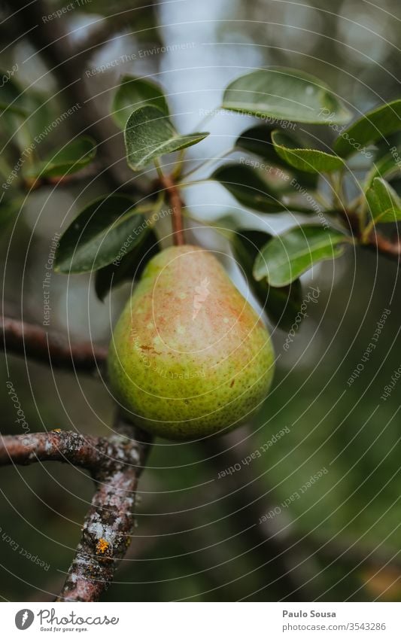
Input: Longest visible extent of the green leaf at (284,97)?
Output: ~5.4 centimetres
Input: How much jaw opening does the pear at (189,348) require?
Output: ~6.5 centimetres
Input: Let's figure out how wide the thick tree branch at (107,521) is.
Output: ~1.8 centimetres
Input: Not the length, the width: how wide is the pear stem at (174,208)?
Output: ~0.5 centimetres
